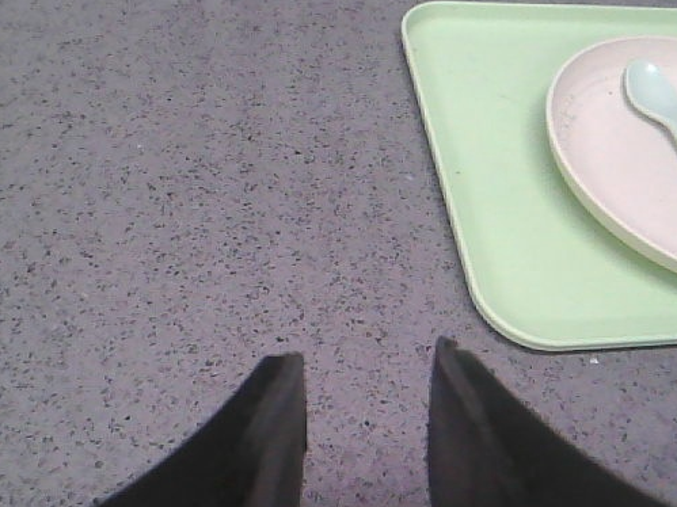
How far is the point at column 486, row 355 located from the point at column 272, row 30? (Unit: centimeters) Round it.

26 cm.

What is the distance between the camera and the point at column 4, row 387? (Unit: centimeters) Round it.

27 cm.

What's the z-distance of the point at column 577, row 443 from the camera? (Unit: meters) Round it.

0.28 m.

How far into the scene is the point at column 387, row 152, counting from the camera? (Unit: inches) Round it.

15 in.

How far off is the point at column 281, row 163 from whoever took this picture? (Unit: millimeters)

362 mm.

